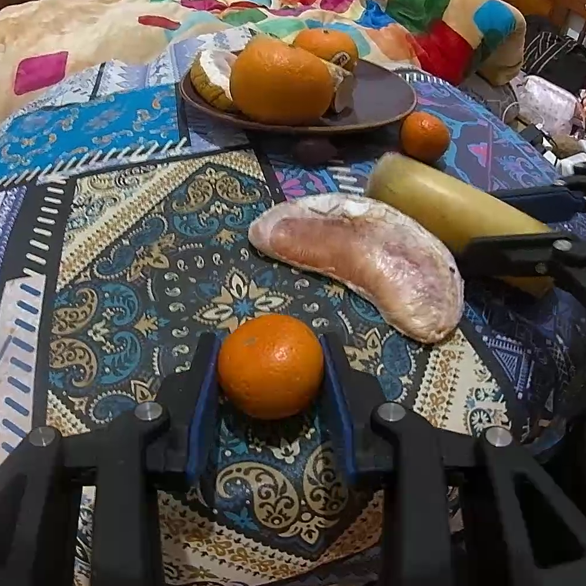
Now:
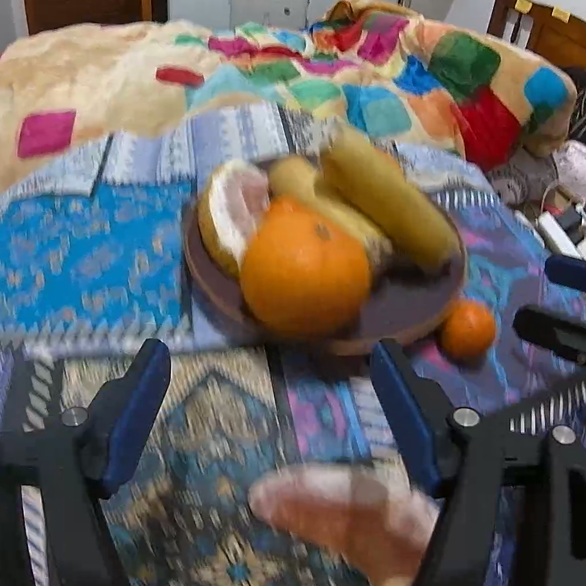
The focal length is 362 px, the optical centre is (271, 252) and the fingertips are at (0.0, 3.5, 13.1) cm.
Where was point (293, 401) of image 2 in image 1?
[280, 177]
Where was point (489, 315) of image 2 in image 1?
[442, 125]
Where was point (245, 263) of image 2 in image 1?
[234, 70]
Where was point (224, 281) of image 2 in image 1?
[215, 109]
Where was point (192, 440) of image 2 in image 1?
[193, 205]
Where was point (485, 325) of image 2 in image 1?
[439, 130]
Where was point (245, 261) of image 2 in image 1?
[233, 70]
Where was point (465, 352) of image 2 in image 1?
[424, 147]
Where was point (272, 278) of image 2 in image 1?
[256, 70]
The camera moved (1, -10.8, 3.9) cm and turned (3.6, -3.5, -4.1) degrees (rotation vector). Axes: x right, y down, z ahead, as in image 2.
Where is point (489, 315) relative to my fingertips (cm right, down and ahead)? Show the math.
In image 1: (442, 125)
Lens distortion: too large to triangulate
Depth: about 18.4 cm
Right of the camera: about 12.9 cm
Down from the camera: about 3.7 cm
From the fingertips = (right, down, depth) - fingertips = (12.9, 3.7, 18.4) - (0.0, 3.5, 13.1) = (12.9, 0.2, 5.3) cm
Would closing now pinch that exact spot? no
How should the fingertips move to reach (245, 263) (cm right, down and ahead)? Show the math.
In image 1: (234, 70)
Lens distortion: too large to triangulate
Depth: about 17.4 cm
Right of the camera = (x - centre x) * depth / focal length = (245 - 271) * 17.4 / 362 = -1.2 cm
Down from the camera = (y - centre y) * depth / focal length = (263 - 252) * 17.4 / 362 = 0.5 cm
From the fingertips = (right, down, depth) - fingertips = (-1.2, 0.5, 17.4) - (0.0, 3.5, 13.1) = (-1.2, -3.0, 4.3) cm
Would closing now pinch that exact spot? no
